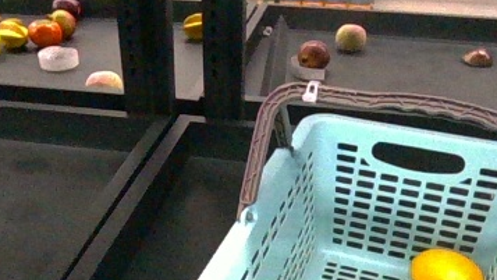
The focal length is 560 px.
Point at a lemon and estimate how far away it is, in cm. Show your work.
Location: (447, 279)
Endpoints: (412, 278), (483, 278)
Apparent size = 483 - 412 = 71 px
Real size ~ 7.9 cm
Distance from the camera = focal length * real size / apparent size = 560 * 7.9 / 71 = 62.3 cm
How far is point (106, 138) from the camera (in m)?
1.02
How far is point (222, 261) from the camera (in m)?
0.46
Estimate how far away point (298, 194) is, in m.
0.64
